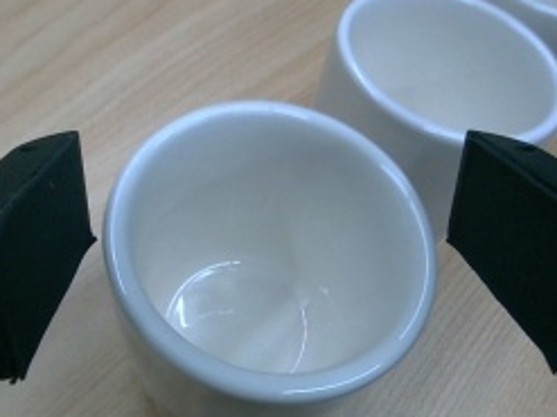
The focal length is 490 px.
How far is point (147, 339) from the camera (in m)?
0.079
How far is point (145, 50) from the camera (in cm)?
21.7
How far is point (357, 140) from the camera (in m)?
0.107
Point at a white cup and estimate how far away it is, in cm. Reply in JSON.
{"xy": [269, 240], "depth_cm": 14.4}
